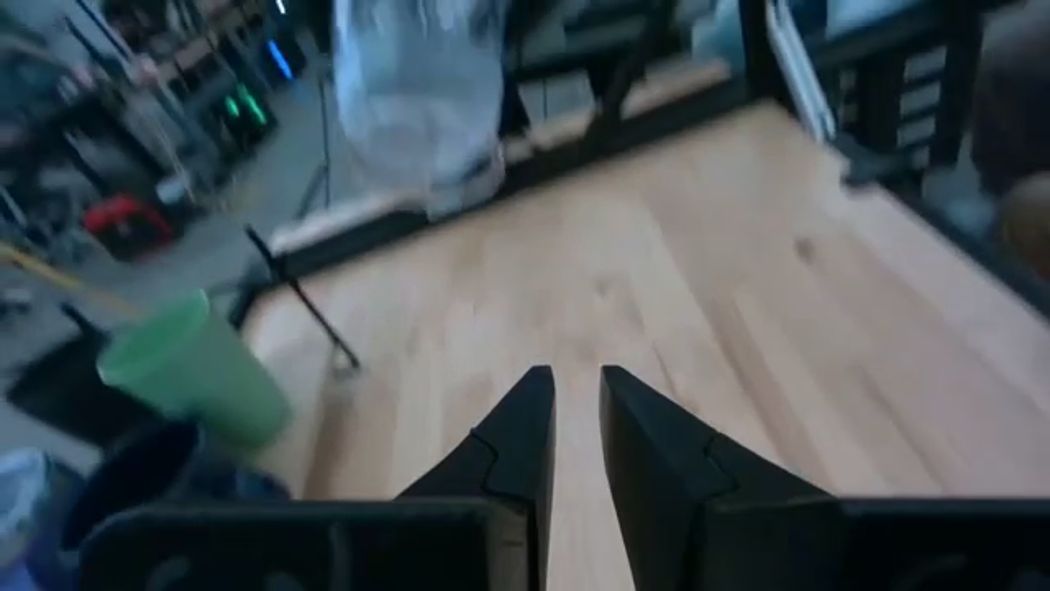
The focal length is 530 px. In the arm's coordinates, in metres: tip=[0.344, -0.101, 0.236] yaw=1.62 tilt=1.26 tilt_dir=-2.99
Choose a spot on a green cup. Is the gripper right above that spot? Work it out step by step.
Green cup: pixel (181, 361)
Spot straight below the gripper: below the picture
Gap right in the picture: about -0.295 m
Gap up in the picture: about 0.186 m
Picture right, in the arm's axes = (cos(yaw), sin(yaw)) = (cos(1.62), sin(1.62)) = (-0.049, 0.999)
Picture up, in the arm's axes = (-sin(yaw), cos(yaw)) = (-0.999, -0.049)
Move = gap right * picture right + gap up * picture up = -0.295 * (-0.049, 0.999) + 0.186 * (-0.999, -0.049) = (-0.171, -0.304) m
Goal = tip + move = (0.344, -0.101) + (-0.171, -0.304) = (0.173, -0.405) m
Distance to move = sqrt((-0.171)^2 + (-0.304)^2) = 0.349 m
Lined up (within 0.02 m)? 0.349 >= 0.02, so no
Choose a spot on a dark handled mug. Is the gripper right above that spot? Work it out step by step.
Dark handled mug: pixel (166, 467)
Spot straight below the gripper: below the picture
Gap right in the picture: about -0.322 m
Gap up in the picture: about 0.139 m
Picture right, in the arm's axes = (cos(yaw), sin(yaw)) = (cos(1.62), sin(1.62)) = (-0.049, 0.999)
Picture up, in the arm's axes = (-sin(yaw), cos(yaw)) = (-0.999, -0.049)
Move = gap right * picture right + gap up * picture up = -0.322 * (-0.049, 0.999) + 0.139 * (-0.999, -0.049) = (-0.123, -0.328) m
Goal = tip + move = (0.344, -0.101) + (-0.123, -0.328) = (0.221, -0.429) m
Distance to move = sqrt((-0.123)^2 + (-0.328)^2) = 0.350 m
Lined up (within 0.02 m)? 0.350 >= 0.02, so no
